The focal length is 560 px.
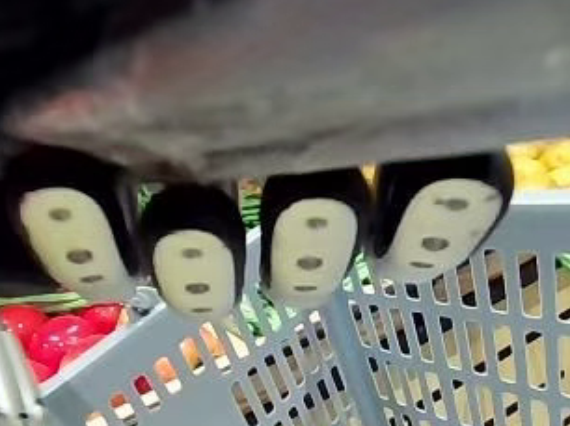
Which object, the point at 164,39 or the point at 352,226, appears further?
the point at 352,226

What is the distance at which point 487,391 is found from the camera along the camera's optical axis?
0.31 meters

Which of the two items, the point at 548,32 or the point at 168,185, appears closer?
the point at 548,32

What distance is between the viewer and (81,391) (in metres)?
0.22

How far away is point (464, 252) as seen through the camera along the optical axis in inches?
3.72

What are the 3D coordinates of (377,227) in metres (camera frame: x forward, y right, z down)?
(0.092, 0.014, 0.003)

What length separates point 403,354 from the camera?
322 millimetres

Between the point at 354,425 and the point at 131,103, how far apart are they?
0.33 metres

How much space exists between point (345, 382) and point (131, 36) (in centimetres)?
31.8

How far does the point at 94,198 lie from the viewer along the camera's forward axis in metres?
0.07

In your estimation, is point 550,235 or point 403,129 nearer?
point 403,129

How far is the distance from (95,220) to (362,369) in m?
0.29

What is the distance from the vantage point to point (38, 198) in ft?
0.24

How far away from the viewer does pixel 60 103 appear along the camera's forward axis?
0.06 meters

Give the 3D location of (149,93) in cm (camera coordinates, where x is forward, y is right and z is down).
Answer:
(6.3, -1.5, -1.3)

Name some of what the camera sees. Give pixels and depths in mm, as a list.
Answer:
- basket wall [546, 389]: 275 mm

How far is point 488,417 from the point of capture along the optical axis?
317 mm
